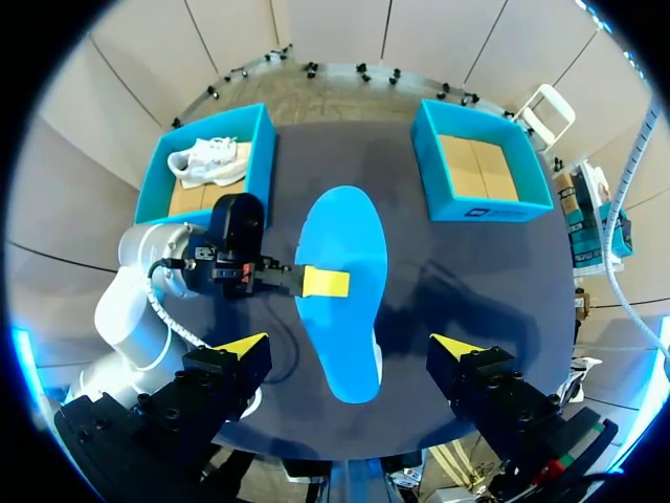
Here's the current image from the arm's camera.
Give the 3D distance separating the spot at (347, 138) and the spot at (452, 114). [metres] 0.319
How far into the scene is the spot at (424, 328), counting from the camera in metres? 0.487
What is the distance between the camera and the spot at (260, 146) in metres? 0.433
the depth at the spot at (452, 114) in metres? 0.480
